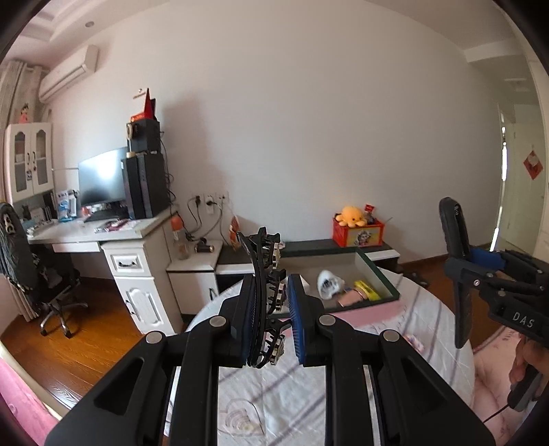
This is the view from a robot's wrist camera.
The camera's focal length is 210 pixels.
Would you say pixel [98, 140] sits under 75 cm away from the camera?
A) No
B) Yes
A
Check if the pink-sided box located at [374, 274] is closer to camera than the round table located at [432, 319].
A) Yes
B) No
B
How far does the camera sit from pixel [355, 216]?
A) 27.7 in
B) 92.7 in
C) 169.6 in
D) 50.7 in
D
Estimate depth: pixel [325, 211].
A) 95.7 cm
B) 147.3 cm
B
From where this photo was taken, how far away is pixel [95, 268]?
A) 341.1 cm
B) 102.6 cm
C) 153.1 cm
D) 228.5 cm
C
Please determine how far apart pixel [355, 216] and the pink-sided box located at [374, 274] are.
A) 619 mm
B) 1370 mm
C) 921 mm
C
